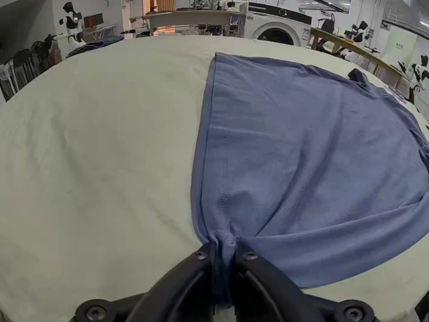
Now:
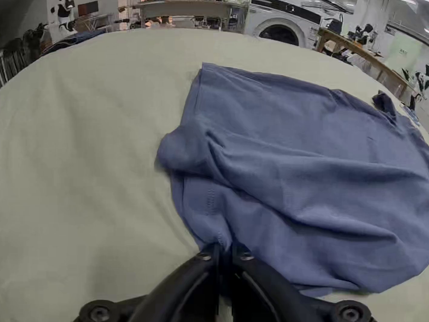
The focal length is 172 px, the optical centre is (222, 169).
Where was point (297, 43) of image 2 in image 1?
[292, 43]
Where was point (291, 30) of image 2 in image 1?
[286, 32]
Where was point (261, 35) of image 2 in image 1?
[259, 38]
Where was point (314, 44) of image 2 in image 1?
[308, 43]
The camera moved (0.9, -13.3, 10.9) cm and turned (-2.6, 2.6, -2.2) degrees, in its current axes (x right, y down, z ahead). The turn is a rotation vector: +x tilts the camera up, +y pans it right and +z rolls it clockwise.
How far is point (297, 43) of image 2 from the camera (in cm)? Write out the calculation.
In image 1: (292, 43)
Lens distortion: too large to triangulate
Depth ≈ 108.6 cm
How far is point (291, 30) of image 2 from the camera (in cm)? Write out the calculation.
In image 1: (286, 32)
Lens distortion: too large to triangulate
Depth ≈ 99.5 cm
